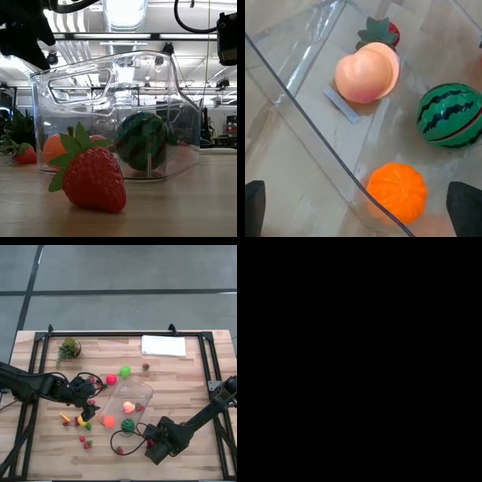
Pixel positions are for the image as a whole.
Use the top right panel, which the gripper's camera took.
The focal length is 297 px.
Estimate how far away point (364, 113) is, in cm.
29.5
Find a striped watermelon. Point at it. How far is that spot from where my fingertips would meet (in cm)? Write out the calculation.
Where the fingertips would meet: pixel (358, 194), depth ~ 11.0 cm
Striped watermelon: pixel (453, 114), depth ~ 24.7 cm
Ahead = object depth - fingertip depth = 24.7 - 11.0 = 13.7 cm
Right of the fingertips ~ 9.2 cm
Down from the fingertips ~ -4.2 cm
Total distance = sqrt(ahead**2 + right**2 + down**2) = sqrt(13.7**2 + 9.2**2 + (-4.2)**2) = 17.0 cm
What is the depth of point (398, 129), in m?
0.297
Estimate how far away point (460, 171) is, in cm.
29.7
